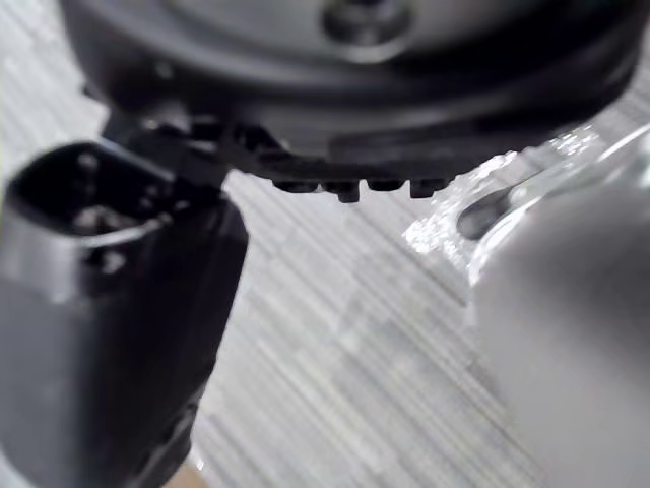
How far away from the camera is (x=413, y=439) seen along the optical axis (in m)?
0.596

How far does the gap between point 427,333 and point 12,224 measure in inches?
23.35

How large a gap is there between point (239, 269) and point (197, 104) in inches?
1.52

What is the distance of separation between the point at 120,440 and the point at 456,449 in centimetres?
67.3

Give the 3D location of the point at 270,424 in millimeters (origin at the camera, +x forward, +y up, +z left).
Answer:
(691, -385, 138)

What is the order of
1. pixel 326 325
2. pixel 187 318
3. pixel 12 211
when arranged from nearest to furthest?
1. pixel 12 211
2. pixel 187 318
3. pixel 326 325

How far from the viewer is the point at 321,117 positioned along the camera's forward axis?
1.95 inches

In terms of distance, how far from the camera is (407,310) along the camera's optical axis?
57.6 centimetres

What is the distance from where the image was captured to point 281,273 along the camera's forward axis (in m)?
0.640

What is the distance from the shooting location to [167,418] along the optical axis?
0.232ft

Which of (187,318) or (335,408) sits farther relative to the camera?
(335,408)

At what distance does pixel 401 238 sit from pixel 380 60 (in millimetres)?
533

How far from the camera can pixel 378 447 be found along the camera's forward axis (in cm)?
62.0

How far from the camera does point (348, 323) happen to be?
1.993ft

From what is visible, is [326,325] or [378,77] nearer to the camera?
[378,77]

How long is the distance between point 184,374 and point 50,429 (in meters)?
0.024

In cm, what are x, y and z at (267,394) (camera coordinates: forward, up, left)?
(67.2, -31.1, 14.1)

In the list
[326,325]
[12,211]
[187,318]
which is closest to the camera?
[12,211]

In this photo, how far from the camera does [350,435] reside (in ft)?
2.067

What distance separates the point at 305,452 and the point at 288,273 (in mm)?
390

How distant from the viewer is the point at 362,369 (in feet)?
2.002

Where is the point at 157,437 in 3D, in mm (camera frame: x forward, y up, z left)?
(71, -42, 40)
